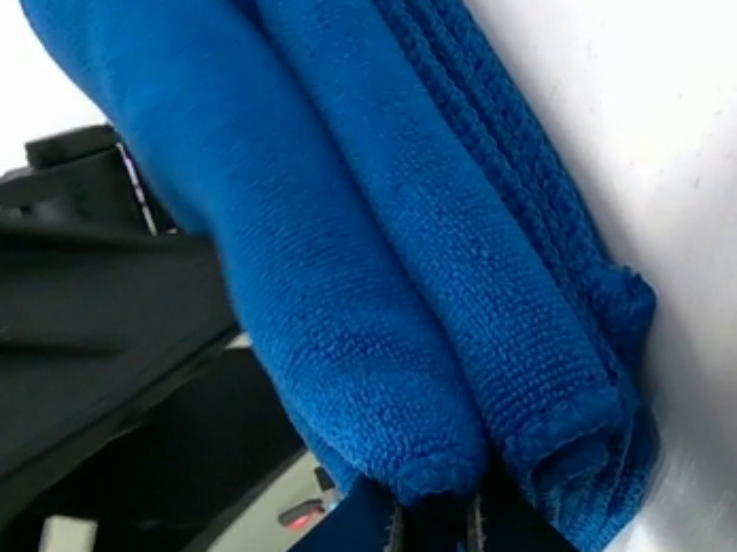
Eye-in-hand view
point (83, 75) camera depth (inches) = 7
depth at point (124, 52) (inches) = 6
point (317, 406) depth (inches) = 5
